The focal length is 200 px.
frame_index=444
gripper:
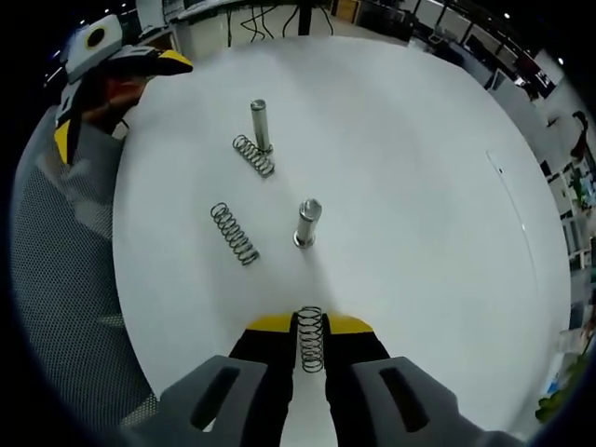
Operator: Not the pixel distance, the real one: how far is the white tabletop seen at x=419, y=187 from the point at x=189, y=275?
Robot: About 0.236 m.
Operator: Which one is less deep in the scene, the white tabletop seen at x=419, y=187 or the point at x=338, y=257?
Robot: The point at x=338, y=257.
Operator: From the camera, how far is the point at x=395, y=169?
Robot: About 0.186 m.
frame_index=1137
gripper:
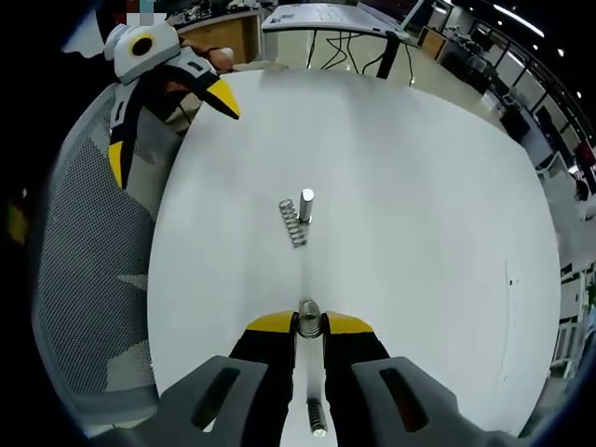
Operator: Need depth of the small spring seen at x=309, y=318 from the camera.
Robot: About 0.115 m.
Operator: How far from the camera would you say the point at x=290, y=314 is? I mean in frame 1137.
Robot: About 0.108 m.
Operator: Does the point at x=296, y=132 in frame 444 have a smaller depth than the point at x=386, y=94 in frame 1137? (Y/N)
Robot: Y.
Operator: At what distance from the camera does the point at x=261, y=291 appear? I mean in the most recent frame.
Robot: About 0.195 m.
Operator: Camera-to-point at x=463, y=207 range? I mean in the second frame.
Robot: About 0.247 m.
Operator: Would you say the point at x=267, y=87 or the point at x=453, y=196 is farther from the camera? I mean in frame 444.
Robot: The point at x=267, y=87.
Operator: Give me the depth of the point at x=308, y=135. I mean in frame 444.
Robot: About 0.191 m.
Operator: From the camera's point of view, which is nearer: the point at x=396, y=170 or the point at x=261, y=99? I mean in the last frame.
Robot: The point at x=396, y=170.
